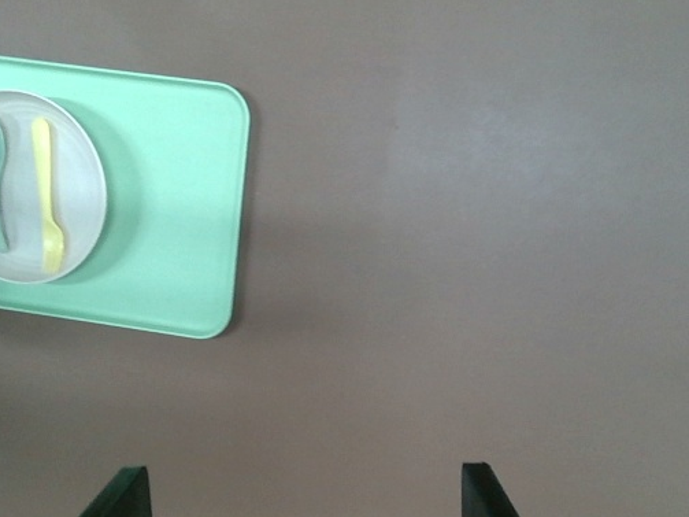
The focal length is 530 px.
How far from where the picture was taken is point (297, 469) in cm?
59.6

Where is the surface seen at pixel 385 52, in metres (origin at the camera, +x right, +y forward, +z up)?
(0.040, 0.522, 0.200)

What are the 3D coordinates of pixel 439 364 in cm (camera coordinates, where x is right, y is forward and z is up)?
(10.1, 56.5, -11.3)

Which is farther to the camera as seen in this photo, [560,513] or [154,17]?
[560,513]

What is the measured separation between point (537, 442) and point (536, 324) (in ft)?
0.437

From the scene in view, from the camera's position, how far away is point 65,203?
56.5 centimetres

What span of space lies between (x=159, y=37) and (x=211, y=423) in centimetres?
41.4

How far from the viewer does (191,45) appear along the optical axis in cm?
53.5

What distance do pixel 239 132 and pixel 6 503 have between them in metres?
0.539

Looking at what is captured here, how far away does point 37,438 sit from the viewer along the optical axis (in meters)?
0.617

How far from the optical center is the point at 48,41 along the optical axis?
54.5 cm

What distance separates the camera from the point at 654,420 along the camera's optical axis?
0.555m

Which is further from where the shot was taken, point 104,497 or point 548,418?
point 548,418

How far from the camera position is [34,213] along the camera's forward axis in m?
0.570

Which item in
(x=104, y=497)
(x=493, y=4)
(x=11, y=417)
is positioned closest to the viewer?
(x=104, y=497)

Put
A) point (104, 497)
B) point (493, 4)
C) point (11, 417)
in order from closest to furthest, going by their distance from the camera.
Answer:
point (104, 497) → point (493, 4) → point (11, 417)

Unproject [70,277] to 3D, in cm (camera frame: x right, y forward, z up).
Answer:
(-30.3, 58.0, -2.1)

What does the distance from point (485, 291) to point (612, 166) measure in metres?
0.173

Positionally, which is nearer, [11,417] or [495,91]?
[495,91]

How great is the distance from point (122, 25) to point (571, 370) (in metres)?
0.582

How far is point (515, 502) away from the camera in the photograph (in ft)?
1.908

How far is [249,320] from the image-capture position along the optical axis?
574 mm

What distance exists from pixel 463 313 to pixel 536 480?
20.9 centimetres
